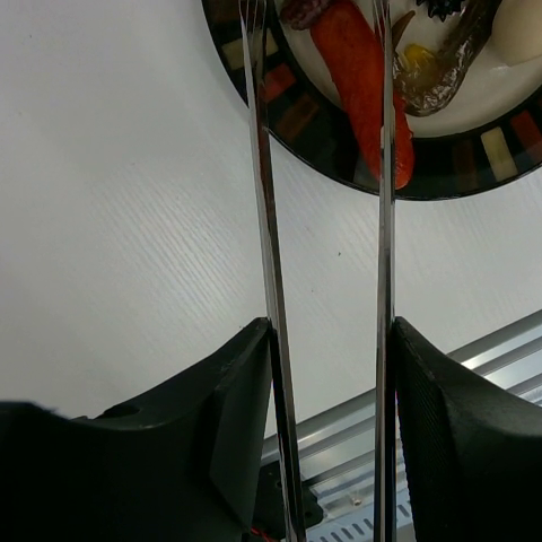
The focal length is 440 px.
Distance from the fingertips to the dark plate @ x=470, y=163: fourteen centimetres.
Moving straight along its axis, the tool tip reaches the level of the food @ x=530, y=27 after twelve centimetres.
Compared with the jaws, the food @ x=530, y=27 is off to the right.
